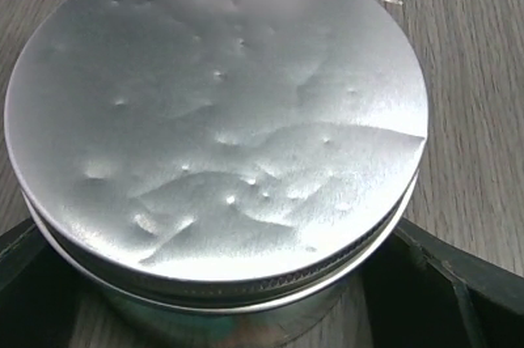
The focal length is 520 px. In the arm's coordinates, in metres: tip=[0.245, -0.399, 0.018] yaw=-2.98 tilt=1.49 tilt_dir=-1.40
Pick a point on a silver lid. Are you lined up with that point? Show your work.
Silver lid: pixel (215, 111)
Going straight down, the gripper lands at: (224, 213)
Offset right in the image ≈ 0.003 m
Offset up in the image ≈ -0.011 m, after correcting for the viewing angle (in raw pixels, the point is above the landing spot)
Image right, in the arm's axes = (cos(yaw), sin(yaw)) = (cos(-2.98), sin(-2.98)) = (-0.987, -0.161)
Image up, in the arm's axes = (-sin(yaw), cos(yaw)) = (0.161, -0.987)
Move = offset right · image right + offset up · image up = 0.003 · (-0.987, -0.161) + (-0.011) · (0.161, -0.987) = (-0.005, 0.010) m
Target = tip + move = (0.245, -0.399) + (-0.005, 0.010) = (0.240, -0.389) m
Distance to move = √((-0.005)² + 0.010²) = 0.011 m
Lined up (within 0.02 m)? 0.011 < 0.02, so yes
